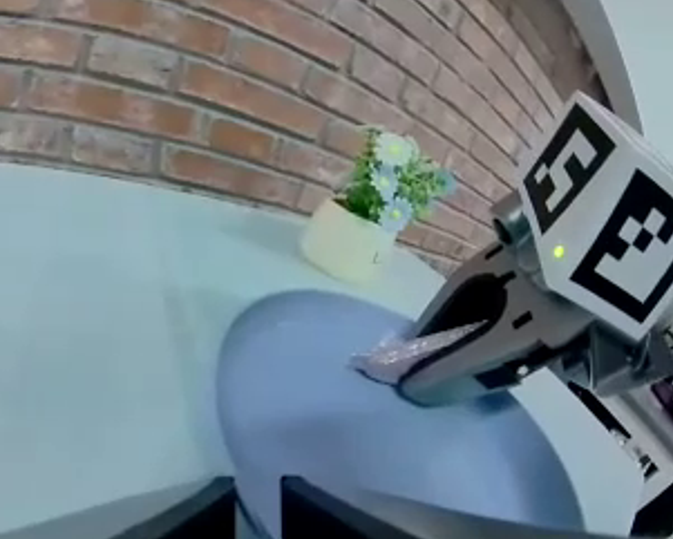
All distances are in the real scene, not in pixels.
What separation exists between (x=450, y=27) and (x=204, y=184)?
521 mm

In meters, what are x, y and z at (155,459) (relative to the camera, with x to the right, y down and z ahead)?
(-0.073, 0.079, 0.112)

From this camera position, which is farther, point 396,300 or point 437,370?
point 396,300

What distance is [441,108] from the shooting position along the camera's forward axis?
64.6 centimetres

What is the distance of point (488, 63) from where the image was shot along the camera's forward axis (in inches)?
25.66

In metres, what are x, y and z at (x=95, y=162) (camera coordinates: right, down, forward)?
(-0.310, -0.155, 0.370)

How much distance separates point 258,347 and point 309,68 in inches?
17.64

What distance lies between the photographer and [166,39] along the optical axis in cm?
35.3

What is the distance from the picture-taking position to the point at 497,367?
0.179 m

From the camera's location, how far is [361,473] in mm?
151

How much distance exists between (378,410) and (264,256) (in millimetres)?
216

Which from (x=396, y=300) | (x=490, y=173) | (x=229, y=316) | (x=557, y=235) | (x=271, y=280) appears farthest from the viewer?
(x=490, y=173)

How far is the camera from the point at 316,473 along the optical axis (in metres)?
0.139

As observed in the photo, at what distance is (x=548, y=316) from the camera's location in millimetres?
159

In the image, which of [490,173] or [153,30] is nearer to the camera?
[153,30]

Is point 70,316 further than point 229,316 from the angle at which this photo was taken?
No

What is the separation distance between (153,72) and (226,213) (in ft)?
0.692

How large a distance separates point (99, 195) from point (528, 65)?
2.952 ft

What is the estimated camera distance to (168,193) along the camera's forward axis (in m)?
0.421

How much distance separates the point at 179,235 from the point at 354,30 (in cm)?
41.8

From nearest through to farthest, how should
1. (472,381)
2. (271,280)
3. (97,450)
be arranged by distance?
(97,450) < (472,381) < (271,280)

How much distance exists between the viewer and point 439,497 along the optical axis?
15.9 cm

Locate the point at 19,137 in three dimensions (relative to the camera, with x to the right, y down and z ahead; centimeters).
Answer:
(-38.0, -18.5, 29.7)
